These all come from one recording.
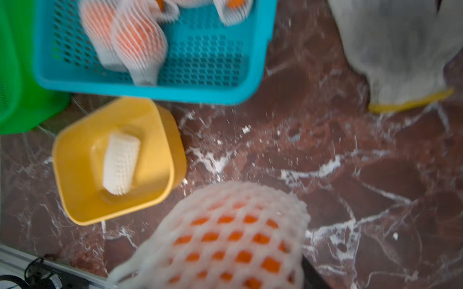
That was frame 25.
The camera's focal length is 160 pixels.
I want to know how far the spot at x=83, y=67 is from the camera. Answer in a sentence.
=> It's roughly 29.6 cm from the lens.
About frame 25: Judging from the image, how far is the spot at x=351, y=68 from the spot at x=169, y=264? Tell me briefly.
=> About 29.5 cm apart.
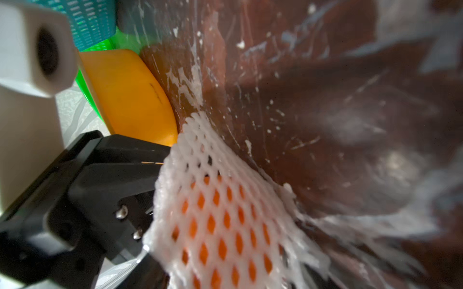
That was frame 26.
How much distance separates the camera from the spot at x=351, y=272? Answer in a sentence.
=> The depth is 7.1 cm.
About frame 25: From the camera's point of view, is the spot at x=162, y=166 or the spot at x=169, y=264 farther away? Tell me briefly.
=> Looks like the spot at x=162, y=166.
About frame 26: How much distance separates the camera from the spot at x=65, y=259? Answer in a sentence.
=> Its depth is about 7.6 cm.
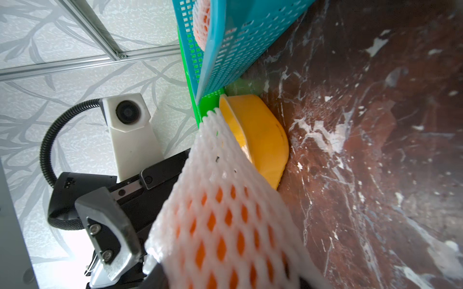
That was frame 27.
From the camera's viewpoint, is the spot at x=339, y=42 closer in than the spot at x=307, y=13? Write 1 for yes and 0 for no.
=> 1
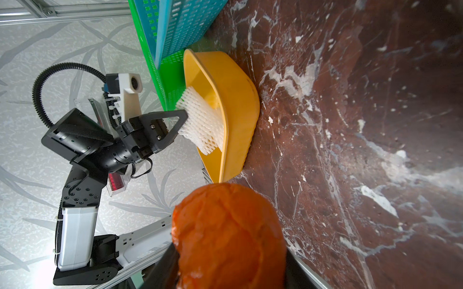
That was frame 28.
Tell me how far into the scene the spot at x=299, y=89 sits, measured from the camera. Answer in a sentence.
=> It's about 16.7 cm away.
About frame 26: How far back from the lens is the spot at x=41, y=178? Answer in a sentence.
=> It's 8.9 cm away.
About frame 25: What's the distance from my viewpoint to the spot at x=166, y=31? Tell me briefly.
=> Looks like 29.9 cm.
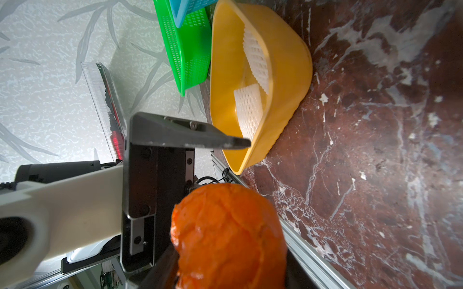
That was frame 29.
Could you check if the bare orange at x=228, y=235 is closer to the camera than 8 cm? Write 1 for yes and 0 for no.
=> 1
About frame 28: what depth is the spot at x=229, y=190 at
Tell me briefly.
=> Close to 7.9 cm.
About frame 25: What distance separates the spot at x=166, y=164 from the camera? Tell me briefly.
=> About 30.7 cm from the camera.
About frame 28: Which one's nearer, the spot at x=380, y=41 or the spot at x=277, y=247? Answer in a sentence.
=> It's the spot at x=277, y=247.
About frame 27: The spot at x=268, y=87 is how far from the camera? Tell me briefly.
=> Estimated at 25.3 cm.
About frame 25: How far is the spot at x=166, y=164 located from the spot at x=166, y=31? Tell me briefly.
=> roughly 22.9 cm
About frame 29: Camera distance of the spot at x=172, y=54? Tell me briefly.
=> 59.4 cm from the camera.
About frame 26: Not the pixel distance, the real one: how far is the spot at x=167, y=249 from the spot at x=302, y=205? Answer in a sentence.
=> My estimate is 6.3 cm.
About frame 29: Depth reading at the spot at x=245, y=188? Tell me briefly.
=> 8.0 cm from the camera.
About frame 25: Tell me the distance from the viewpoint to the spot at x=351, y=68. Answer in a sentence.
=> It's roughly 22.8 cm from the lens.
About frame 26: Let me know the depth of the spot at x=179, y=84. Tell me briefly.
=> Somewhere near 14.5 cm.
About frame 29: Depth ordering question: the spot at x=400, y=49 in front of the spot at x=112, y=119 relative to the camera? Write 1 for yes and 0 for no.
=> 1
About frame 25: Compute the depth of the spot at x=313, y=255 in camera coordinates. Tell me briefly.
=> Roughly 24.4 cm from the viewpoint.
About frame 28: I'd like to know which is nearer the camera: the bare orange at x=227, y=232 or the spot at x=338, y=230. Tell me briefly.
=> The bare orange at x=227, y=232, I think.
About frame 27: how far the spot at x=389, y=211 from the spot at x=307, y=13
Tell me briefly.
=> About 17.2 cm, straight-line.
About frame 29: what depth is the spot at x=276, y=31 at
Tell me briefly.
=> Around 16.2 cm.
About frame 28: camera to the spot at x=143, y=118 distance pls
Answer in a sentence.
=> Its depth is about 28.0 cm.
